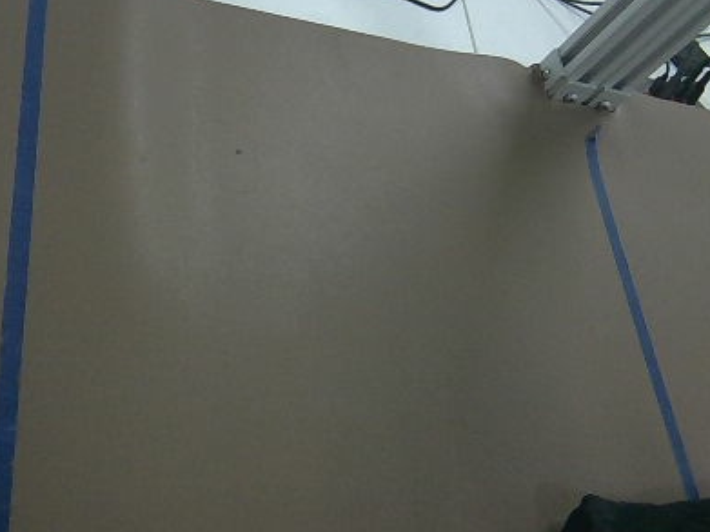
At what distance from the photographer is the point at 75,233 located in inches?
16.87

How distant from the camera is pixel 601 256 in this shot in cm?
59.2

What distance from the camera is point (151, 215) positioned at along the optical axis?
0.453 metres

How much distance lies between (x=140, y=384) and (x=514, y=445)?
8.47 inches

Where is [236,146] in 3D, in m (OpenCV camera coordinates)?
(-0.070, -0.072, 0.499)

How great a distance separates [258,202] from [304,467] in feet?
0.501

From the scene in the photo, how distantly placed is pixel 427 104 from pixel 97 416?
12.40 inches

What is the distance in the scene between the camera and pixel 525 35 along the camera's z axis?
84.6 centimetres

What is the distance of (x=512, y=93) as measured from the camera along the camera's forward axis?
2.060ft

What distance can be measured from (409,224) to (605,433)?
0.171 metres

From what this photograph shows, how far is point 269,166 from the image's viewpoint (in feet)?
1.647

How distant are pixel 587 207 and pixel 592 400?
0.480 feet

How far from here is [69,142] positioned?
449 millimetres

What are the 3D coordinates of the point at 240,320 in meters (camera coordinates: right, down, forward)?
(-0.061, 0.029, 0.449)

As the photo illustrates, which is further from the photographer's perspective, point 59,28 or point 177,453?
point 59,28

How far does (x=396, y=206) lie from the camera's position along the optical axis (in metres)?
0.532

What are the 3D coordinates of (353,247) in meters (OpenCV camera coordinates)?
(-0.001, -0.011, 0.503)

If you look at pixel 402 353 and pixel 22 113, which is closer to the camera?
pixel 22 113

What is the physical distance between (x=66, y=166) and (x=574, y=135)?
1.234 ft

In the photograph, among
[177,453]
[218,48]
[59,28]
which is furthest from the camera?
[218,48]

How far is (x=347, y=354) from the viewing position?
1.540 ft

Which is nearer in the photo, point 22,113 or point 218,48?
point 22,113

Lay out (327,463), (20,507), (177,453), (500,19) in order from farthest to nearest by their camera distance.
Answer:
(500,19), (327,463), (177,453), (20,507)
